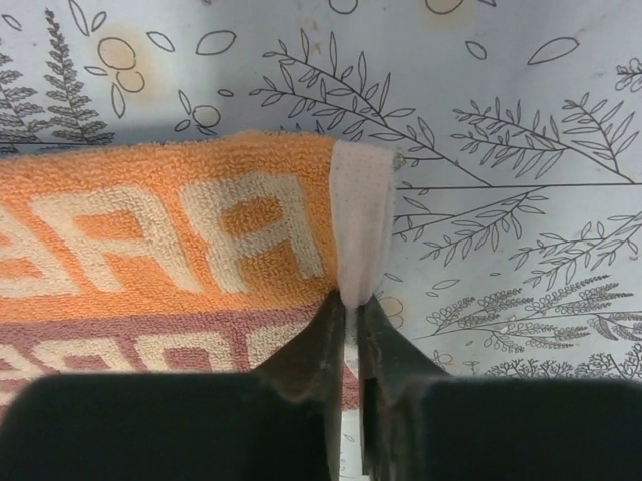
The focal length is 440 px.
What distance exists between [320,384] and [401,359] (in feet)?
0.068

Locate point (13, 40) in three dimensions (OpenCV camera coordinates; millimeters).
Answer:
(-73, -48, 109)

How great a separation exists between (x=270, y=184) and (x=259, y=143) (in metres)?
0.011

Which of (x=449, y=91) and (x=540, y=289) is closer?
(x=449, y=91)

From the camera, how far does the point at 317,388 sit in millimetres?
67

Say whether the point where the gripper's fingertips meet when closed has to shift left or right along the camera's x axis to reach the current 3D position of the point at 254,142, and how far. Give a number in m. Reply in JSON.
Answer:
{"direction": "left", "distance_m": 0.027}

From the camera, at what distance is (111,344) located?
16.5cm

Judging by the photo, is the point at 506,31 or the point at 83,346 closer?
the point at 506,31

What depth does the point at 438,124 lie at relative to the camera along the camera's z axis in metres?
0.112

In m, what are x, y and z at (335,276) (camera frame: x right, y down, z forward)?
(0.005, 0.011, 0.137)

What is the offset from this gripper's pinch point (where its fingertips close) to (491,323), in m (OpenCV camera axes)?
(0.052, 0.011, 0.005)

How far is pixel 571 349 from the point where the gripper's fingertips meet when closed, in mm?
89

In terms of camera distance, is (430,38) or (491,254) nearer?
(430,38)

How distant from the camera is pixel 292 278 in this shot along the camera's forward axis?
138 millimetres

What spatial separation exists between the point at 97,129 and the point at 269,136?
0.048 m

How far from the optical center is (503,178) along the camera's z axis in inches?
4.70

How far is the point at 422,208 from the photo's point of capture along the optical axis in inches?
5.01

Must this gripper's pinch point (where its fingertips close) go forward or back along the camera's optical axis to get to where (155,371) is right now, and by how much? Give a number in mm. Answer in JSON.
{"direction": "forward", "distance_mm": 24}

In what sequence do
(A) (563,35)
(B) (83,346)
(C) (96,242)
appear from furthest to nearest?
1. (B) (83,346)
2. (C) (96,242)
3. (A) (563,35)

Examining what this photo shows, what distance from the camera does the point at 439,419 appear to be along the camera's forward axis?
31 mm

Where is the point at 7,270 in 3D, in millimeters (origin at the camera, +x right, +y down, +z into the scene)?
(-99, 9, 144)

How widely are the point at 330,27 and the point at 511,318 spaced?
0.114 meters

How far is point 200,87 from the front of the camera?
0.367ft

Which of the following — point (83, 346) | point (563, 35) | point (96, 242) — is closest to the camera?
point (563, 35)

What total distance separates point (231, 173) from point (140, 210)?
0.030 meters

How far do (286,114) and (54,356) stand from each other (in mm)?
133

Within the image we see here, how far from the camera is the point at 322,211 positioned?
120 mm
